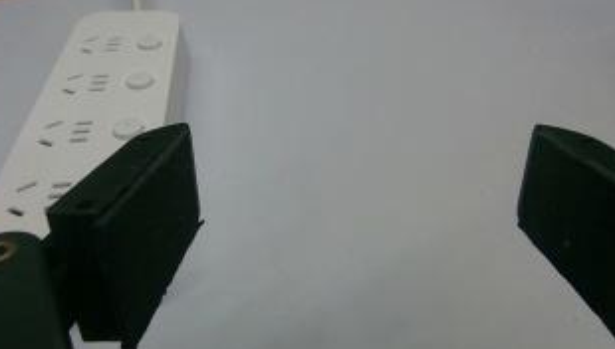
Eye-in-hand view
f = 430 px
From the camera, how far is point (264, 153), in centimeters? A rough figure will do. Close to 26 cm.
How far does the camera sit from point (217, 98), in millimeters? Depth: 294 mm.
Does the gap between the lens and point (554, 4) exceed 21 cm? yes
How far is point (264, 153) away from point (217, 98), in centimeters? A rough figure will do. approx 7 cm
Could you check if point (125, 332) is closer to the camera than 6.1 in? yes
